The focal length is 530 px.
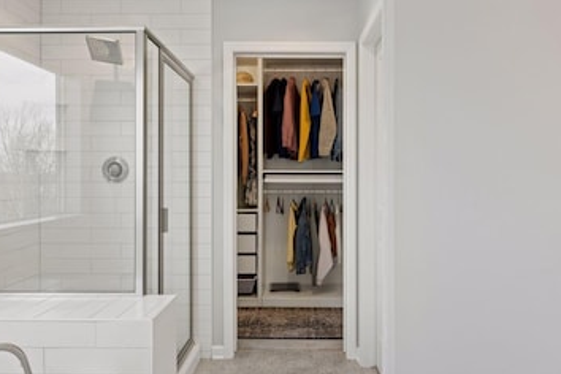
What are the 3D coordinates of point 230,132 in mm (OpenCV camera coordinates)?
(-324, -355, 3462)

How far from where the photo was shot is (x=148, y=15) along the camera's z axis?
3.49 meters

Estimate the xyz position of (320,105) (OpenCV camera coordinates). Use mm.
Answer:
(335, -676, 4401)

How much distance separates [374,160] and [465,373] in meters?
1.44

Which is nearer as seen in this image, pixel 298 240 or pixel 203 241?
pixel 203 241

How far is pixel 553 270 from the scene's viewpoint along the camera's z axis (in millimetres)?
2243

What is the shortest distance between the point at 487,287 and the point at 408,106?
83 centimetres

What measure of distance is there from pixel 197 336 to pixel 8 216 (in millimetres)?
1497

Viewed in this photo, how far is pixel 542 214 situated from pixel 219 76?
213 centimetres

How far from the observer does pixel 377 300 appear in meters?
3.32

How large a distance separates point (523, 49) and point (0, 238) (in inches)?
96.5

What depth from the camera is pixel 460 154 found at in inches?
88.3

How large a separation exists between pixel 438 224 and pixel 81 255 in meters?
1.58

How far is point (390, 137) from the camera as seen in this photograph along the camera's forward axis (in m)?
2.29

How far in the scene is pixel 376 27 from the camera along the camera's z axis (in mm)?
2863

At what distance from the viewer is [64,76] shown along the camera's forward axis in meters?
2.43

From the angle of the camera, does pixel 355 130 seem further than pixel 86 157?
Yes

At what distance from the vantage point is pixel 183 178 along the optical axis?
328 centimetres

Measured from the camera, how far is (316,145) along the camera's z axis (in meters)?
4.43

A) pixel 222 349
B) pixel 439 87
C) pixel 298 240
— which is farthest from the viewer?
pixel 298 240

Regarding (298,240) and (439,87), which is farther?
(298,240)

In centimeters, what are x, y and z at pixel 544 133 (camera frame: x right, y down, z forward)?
(111, -22, 223)

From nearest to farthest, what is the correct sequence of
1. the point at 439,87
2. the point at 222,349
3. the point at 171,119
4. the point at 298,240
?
the point at 439,87 < the point at 171,119 < the point at 222,349 < the point at 298,240
